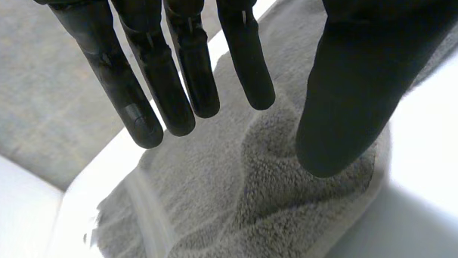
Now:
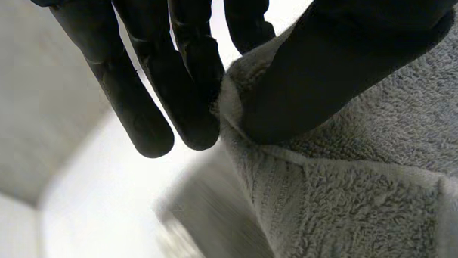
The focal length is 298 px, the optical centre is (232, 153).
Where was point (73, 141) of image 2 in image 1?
[95, 139]
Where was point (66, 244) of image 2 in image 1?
[68, 220]
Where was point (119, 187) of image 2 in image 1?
[111, 181]
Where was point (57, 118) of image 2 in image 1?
[84, 120]
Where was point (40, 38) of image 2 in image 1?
[76, 57]
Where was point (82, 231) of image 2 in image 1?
[80, 212]
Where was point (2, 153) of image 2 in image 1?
[40, 143]
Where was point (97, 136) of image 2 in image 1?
[114, 138]
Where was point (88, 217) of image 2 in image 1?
[86, 202]
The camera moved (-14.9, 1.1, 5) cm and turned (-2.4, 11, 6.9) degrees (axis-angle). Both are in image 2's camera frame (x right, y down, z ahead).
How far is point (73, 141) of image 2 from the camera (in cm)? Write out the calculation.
Same point in image 1: (95, 139)
Lens distortion: small
With the camera's turn undone = (95, 139) rotated by (2.4, -11, -6.9) degrees = (16, 146)
Parallax in x = 16 - 73 = -57 px
Pixels from centre = 16 - 232 = -216 px
Depth = (focal length * move right - pixels from centre * move ahead) / parallax = (298 * (-14.9) - (-216) * 5) / (-57) = (-4440.2 - (-1080)) / (-57) = -3360.2 / (-57) = 59.0 cm
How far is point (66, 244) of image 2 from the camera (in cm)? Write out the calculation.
Same point in image 1: (68, 220)
Lens distortion: small
With the camera's turn undone = (68, 220) rotated by (2.4, -11, -6.9) degrees = (-4, 240)
Parallax in x = -4 - 66 = -70 px
Pixels from centre = -4 - 232 = -236 px
Depth = (focal length * move right - pixels from centre * move ahead) / parallax = (298 * (-14.9) - (-236) * 5) / (-70) = (-4440.2 - (-1180)) / (-70) = -3260.2 / (-70) = 46.6 cm
